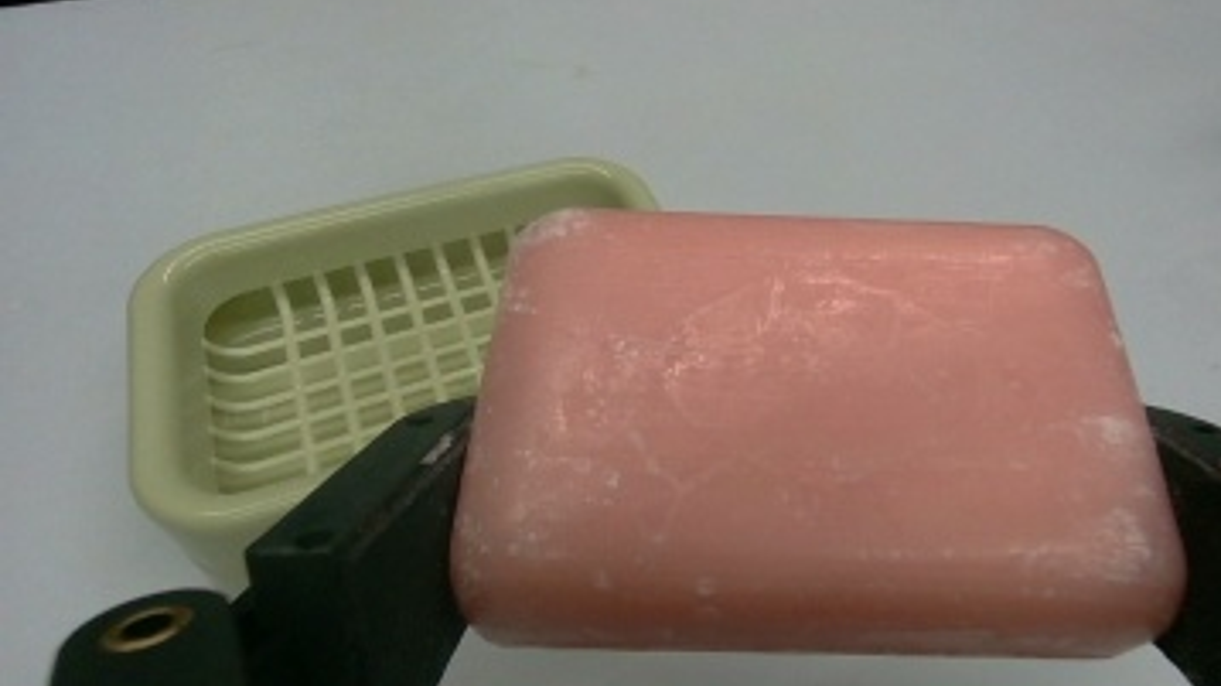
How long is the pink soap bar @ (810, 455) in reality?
Around 6.9 centimetres, longest side.
